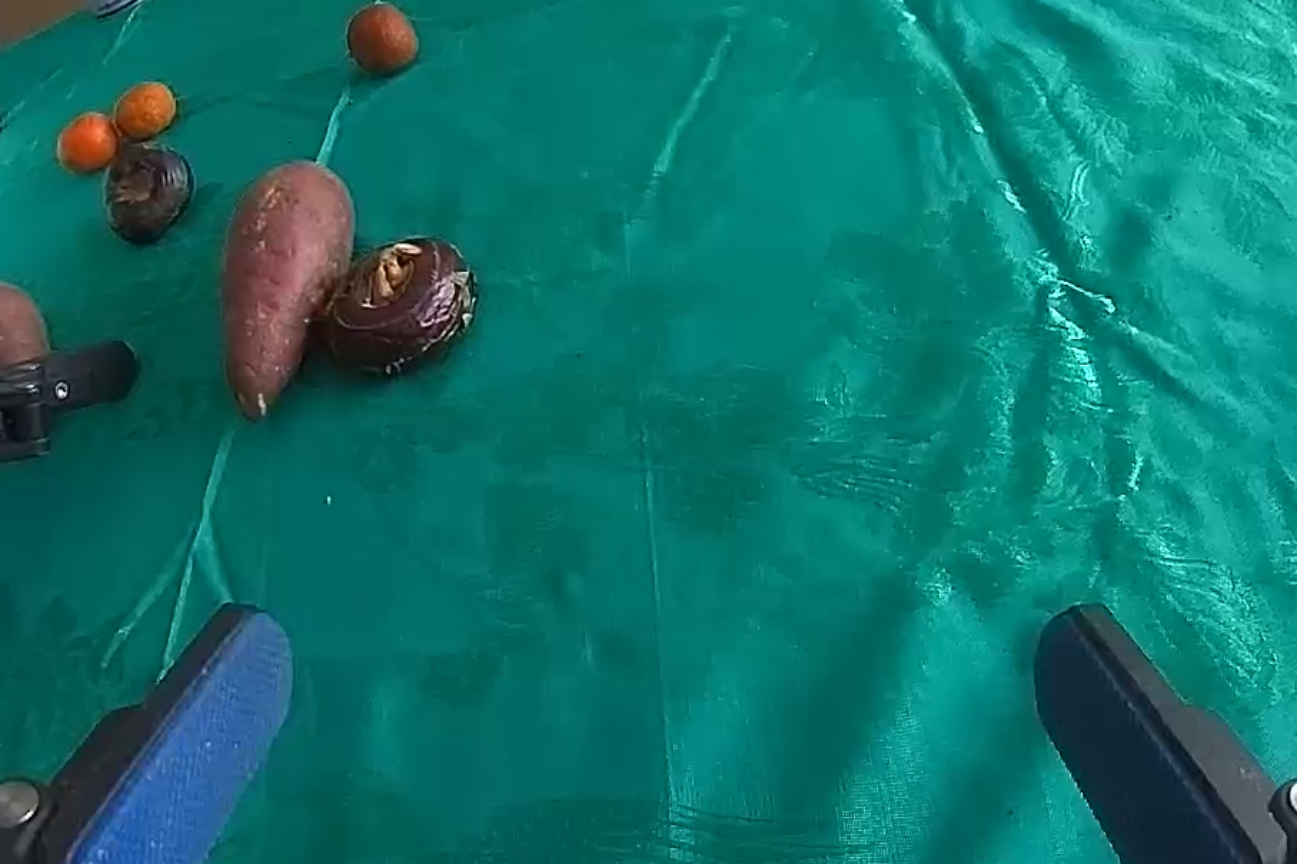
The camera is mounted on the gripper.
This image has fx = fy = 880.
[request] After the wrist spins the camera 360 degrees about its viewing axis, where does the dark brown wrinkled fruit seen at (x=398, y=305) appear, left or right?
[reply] left
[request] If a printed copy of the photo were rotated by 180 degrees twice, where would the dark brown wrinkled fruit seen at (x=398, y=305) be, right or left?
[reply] left
